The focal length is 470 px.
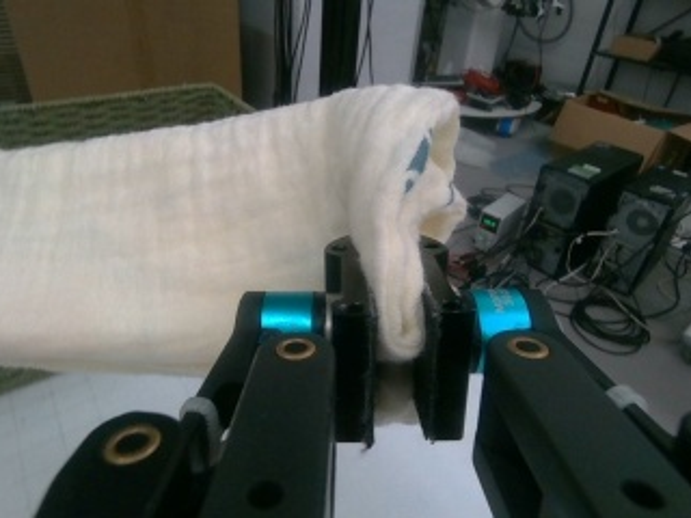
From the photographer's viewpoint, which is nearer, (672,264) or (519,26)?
(672,264)

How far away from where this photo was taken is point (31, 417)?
1.009 ft

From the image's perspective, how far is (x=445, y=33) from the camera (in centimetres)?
285.8

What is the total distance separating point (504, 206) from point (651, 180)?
44.6 centimetres

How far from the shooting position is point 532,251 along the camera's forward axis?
162.6 centimetres

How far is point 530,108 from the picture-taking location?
2.776m

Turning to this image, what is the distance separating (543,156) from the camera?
2.557m

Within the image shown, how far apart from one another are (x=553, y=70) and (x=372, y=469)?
11.160ft

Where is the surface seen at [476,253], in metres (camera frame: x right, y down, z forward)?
(0.459, -0.019, 1.666)

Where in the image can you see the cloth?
(115, 268)

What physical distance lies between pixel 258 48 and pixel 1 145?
1977 mm

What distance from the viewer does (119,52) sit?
63.95 inches

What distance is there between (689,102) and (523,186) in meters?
1.227

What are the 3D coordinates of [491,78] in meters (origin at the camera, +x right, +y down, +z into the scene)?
(0.842, -1.044, 2.728)

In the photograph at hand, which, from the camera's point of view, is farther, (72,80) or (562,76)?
(562,76)

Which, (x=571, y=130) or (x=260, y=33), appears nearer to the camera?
(x=260, y=33)

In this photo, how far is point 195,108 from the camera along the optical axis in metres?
0.557

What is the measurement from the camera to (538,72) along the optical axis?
2.954m
